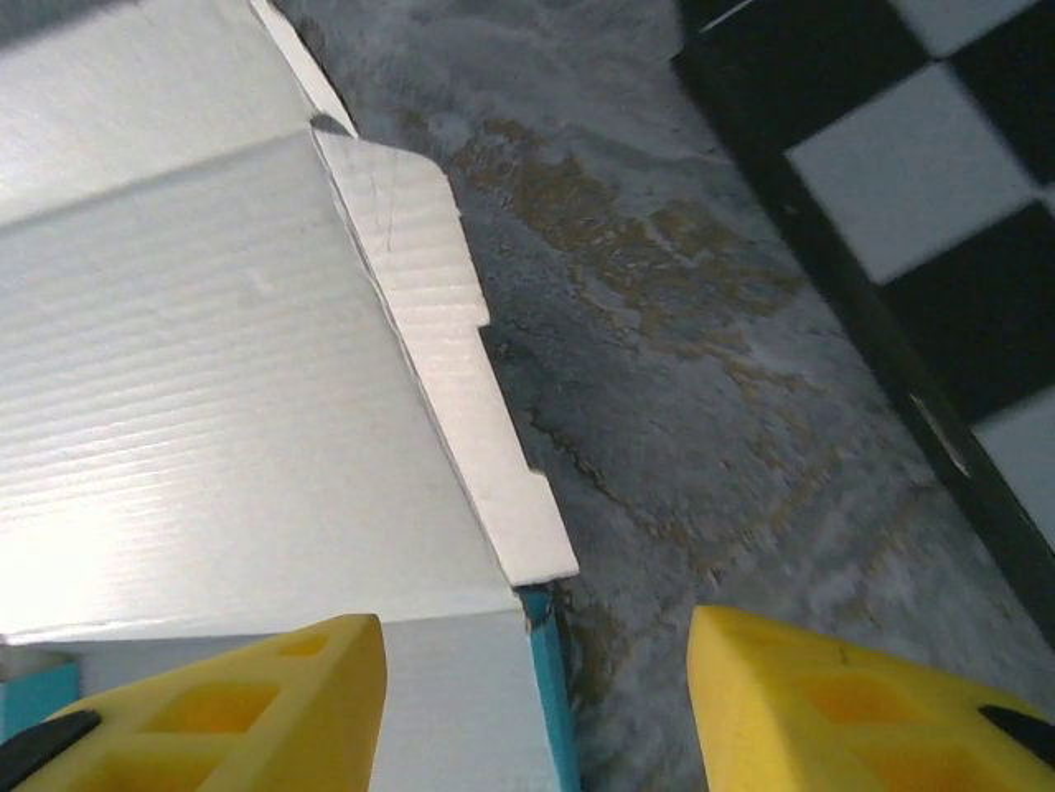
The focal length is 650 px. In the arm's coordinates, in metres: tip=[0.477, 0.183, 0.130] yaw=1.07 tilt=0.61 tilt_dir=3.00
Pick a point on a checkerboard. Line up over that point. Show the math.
Checkerboard: pixel (887, 122)
Spot straight below the gripper: (623, 550)
Offset right in the image ≈ 0.073 m
Offset up in the image ≈ 0.107 m
Image right, in the arm's axes = (cos(yaw), sin(yaw)) = (cos(1.07), sin(1.07)) = (0.480, 0.877)
Image up, in the arm's axes = (-sin(yaw), cos(yaw)) = (-0.877, 0.480)
Move = offset right × image right + offset up × image up = 0.073 × (0.480, 0.877) + 0.107 × (-0.877, 0.480) = (-0.059, 0.115) m
Goal = tip + move = (0.477, 0.183) + (-0.059, 0.115) = (0.418, 0.298) m
Distance to move = √((-0.059)² + 0.115²) = 0.129 m
Lined up before moving (within 0.02 m)? 0.129 ≥ 0.02, so no
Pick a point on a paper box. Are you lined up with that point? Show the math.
Paper box: pixel (257, 441)
Spot straight below the gripper: (623, 550)
Offset right in the image ≈ -0.084 m
Offset up in the image ≈ 0.034 m
Image right, in the arm's axes = (cos(yaw), sin(yaw)) = (cos(1.07), sin(1.07)) = (0.480, 0.877)
Image up, in the arm's axes = (-sin(yaw), cos(yaw)) = (-0.877, 0.480)
Move = offset right × image right + offset up × image up = -0.084 × (0.480, 0.877) + 0.034 × (-0.877, 0.480) = (-0.070, -0.057) m
Goal = tip + move = (0.477, 0.183) + (-0.070, -0.057) = (0.407, 0.126) m
Distance to move = √((-0.070)² + (-0.057)²) = 0.090 m
Lined up (within 0.02 m)? 0.090 ≥ 0.02, so no
